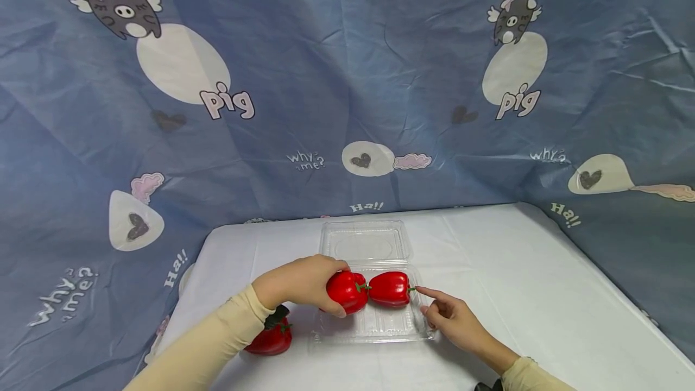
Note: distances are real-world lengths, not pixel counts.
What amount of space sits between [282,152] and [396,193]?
324mm

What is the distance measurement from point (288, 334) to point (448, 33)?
667 millimetres

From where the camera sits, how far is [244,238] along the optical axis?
0.72 metres

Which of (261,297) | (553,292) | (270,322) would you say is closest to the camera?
(261,297)

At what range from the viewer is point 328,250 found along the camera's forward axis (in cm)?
67.9

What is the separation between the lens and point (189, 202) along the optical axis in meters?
0.61

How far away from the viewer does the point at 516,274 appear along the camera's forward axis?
0.62 meters

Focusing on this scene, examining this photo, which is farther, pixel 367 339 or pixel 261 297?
pixel 367 339

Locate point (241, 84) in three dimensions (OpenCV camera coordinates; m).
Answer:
(-0.202, -0.222, 0.468)

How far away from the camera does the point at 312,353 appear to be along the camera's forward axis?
49.8 centimetres

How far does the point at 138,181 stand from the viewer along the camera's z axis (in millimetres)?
501

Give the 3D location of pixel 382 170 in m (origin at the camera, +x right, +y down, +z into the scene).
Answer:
(0.069, -0.067, 0.624)

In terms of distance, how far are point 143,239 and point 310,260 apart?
310 mm

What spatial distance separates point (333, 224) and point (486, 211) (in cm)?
47.3

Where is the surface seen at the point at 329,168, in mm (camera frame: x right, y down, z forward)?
(-59, -73, 628)

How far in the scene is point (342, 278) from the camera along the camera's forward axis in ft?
1.48

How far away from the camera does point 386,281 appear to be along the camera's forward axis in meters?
0.55

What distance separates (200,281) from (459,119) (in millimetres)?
725

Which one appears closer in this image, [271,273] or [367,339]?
[271,273]

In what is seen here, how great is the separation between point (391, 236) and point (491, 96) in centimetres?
43.5

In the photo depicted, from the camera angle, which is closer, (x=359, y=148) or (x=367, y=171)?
(x=359, y=148)

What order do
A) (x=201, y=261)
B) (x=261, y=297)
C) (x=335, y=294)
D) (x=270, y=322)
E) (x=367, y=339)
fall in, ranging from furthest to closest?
(x=201, y=261) → (x=367, y=339) → (x=335, y=294) → (x=270, y=322) → (x=261, y=297)

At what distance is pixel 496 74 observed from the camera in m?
0.50
